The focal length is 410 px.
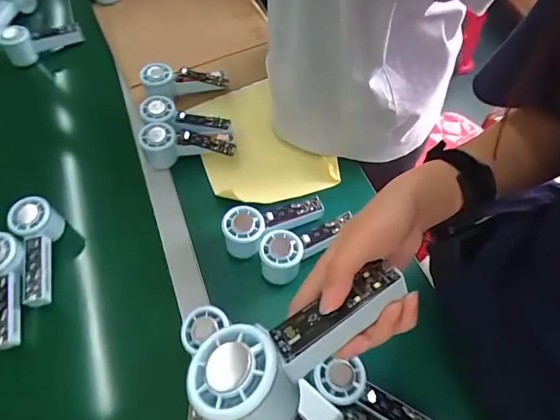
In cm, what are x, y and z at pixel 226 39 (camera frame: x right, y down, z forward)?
(-12.4, -39.4, 93.3)

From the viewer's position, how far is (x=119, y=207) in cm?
123.1

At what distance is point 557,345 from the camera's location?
269mm

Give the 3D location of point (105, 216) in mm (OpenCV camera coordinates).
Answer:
(-526, 19, 1223)

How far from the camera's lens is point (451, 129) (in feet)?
3.588

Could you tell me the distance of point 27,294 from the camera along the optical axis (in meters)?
0.548

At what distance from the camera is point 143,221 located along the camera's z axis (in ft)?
4.306

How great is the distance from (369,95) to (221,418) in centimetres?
45.0

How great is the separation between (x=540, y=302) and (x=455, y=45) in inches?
16.11

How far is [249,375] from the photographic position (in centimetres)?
24.1

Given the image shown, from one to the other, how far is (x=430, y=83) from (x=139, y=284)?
3.796 ft

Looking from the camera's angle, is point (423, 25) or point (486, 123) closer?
point (423, 25)

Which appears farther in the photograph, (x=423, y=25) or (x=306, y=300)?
(x=423, y=25)

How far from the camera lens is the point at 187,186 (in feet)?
2.323

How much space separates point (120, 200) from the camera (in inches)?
48.16

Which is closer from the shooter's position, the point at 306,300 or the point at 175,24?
the point at 306,300

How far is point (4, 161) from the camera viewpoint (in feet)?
3.233

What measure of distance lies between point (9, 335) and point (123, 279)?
2.709 ft

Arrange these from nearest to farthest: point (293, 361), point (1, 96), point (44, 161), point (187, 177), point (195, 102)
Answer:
point (293, 361) < point (187, 177) < point (195, 102) < point (1, 96) < point (44, 161)

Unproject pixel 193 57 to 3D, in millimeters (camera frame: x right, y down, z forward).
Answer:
(-219, -387, 1024)

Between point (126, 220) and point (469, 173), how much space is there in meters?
1.136

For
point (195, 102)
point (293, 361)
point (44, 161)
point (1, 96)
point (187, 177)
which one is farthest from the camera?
point (44, 161)

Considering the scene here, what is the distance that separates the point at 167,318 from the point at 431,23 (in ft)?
4.236
